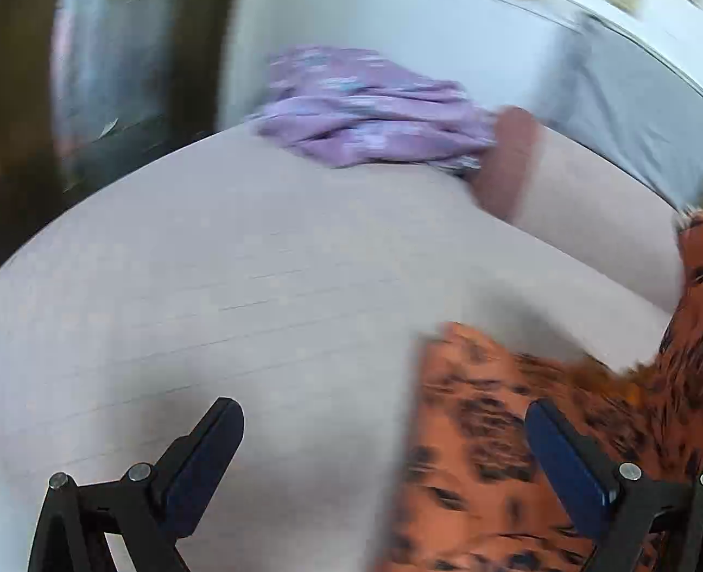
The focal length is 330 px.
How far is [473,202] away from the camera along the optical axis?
621mm

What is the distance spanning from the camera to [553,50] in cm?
59.3

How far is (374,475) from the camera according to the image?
19.9cm

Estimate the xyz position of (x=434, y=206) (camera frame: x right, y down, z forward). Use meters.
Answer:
(0.137, -0.134, 0.539)

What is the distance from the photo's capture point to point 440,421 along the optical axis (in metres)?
0.22

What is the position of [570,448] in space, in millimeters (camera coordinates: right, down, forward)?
(60, 45, 70)

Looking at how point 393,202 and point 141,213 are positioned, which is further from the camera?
point 393,202

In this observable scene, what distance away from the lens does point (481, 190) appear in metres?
0.64

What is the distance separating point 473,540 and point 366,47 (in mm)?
1067

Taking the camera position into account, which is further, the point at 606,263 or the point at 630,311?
the point at 606,263

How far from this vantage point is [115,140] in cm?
67.8

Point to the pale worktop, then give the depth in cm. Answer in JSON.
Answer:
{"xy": [194, 284], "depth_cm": 29.8}

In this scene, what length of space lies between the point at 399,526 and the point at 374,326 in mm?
183

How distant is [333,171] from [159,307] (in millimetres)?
383

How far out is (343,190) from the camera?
50.6cm

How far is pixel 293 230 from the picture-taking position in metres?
0.40

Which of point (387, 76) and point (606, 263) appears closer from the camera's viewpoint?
point (606, 263)

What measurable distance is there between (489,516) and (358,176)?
520 millimetres
